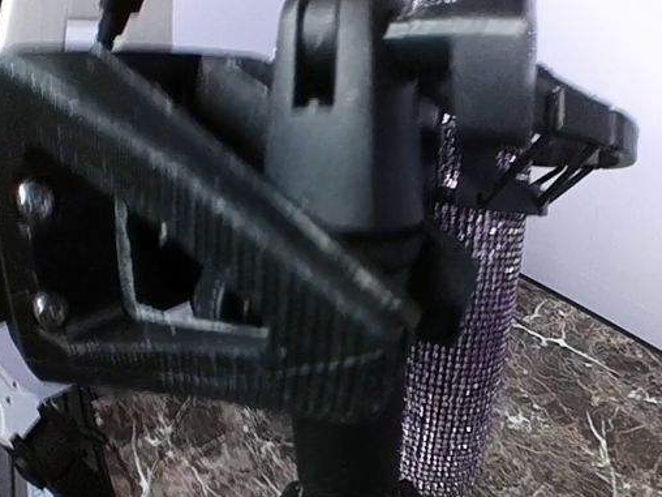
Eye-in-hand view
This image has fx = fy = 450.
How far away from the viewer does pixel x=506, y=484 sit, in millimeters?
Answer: 408
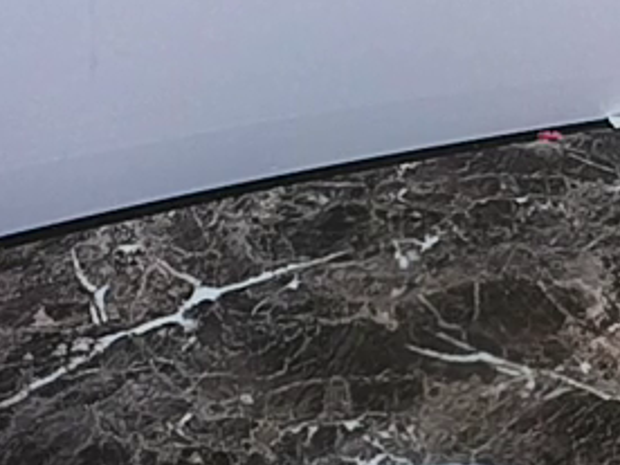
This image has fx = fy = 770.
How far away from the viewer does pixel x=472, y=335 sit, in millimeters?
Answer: 474
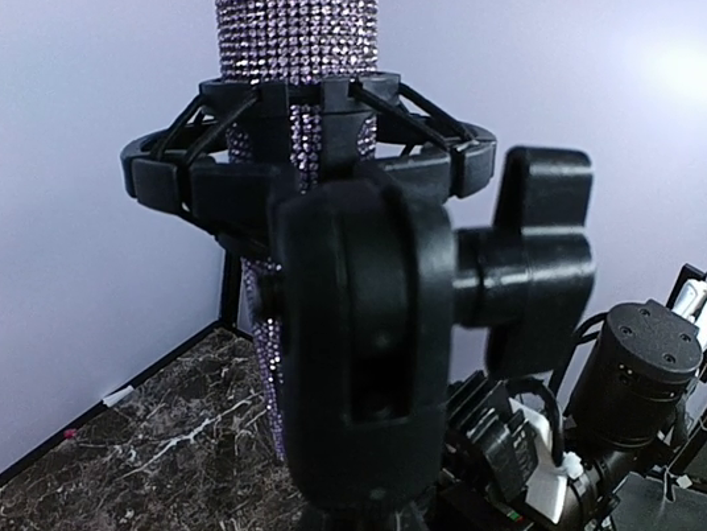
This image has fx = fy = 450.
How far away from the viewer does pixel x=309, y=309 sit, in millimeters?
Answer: 44
